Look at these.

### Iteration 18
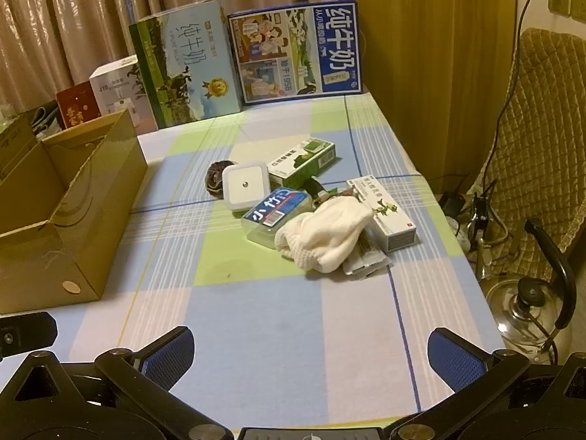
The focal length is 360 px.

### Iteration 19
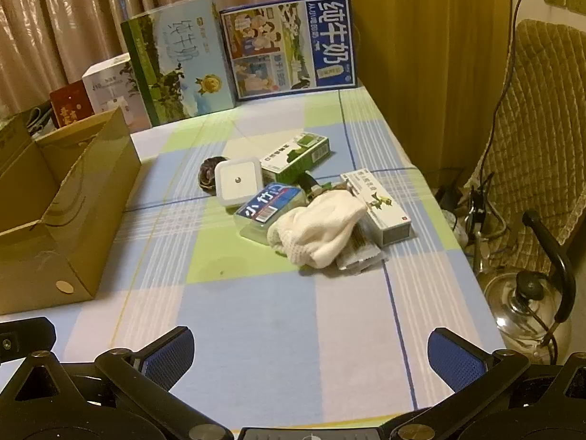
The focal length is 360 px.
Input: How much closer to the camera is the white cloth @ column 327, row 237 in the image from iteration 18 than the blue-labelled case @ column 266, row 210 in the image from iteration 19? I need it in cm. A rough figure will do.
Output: 6 cm
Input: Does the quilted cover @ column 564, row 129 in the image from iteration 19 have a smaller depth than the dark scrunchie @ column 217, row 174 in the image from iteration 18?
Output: no

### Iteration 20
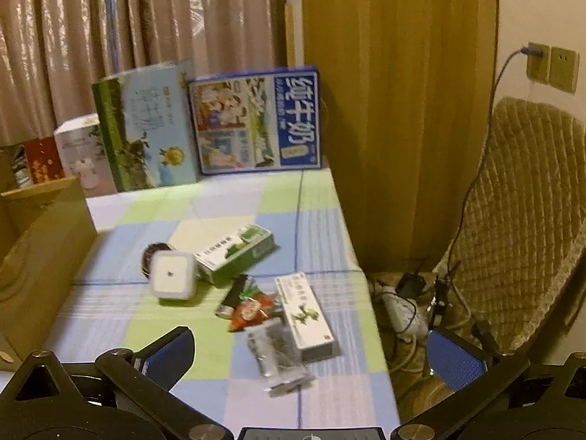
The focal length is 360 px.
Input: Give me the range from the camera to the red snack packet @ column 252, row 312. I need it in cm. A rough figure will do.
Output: 41 cm
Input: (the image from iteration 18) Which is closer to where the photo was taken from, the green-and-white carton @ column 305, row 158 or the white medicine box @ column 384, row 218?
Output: the white medicine box
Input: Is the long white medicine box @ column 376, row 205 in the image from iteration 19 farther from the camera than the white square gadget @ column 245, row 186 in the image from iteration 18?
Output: no
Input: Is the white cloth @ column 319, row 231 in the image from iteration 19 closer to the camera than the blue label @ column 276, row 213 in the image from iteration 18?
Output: yes
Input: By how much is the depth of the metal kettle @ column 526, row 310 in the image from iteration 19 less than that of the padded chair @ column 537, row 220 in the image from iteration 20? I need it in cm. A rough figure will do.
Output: 17 cm
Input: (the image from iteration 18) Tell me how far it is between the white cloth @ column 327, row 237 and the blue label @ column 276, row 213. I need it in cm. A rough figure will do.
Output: 10 cm
